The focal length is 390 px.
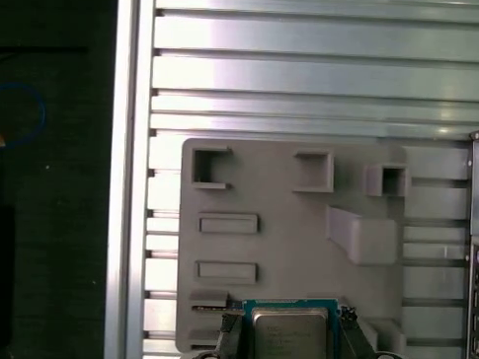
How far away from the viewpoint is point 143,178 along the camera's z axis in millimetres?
391

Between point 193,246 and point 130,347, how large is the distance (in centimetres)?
12.0

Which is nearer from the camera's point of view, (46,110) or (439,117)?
(439,117)

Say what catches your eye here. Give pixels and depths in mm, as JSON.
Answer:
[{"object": "grey moulded tray", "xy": [277, 203], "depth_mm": 376}, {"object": "cpu", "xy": [290, 357], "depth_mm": 148}, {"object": "slatted metal table", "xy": [298, 34], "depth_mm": 383}]

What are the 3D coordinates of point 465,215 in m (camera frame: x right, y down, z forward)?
(0.224, 0.036, 0.372)

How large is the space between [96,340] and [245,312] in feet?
4.16

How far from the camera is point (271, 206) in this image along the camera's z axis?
1.236 ft

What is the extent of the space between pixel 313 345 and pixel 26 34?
1422 mm

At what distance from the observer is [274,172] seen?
0.38 metres

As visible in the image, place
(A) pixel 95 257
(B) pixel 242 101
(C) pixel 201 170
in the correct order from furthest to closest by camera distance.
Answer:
(A) pixel 95 257, (B) pixel 242 101, (C) pixel 201 170

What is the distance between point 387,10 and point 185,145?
0.24 meters

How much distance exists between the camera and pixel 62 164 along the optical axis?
1.26m

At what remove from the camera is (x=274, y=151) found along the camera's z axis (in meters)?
0.38

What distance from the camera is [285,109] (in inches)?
15.14

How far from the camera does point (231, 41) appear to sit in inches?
15.25

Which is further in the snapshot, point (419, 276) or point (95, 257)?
point (95, 257)

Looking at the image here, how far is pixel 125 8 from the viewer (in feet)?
1.29

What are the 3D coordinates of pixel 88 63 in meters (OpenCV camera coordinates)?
(-0.474, -0.366, 1.259)
